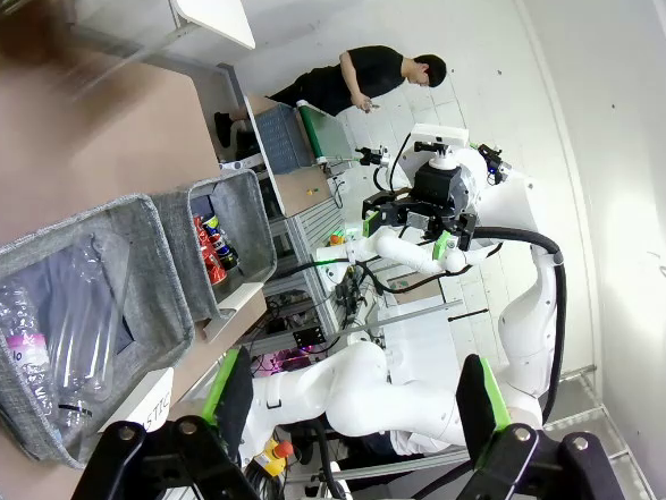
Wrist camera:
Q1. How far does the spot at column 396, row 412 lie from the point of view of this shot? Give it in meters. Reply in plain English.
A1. The camera sees the spot at column 396, row 412 at a depth of 0.742 m.

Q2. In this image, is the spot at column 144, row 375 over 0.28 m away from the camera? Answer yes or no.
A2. yes

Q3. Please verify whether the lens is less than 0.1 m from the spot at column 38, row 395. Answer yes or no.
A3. no

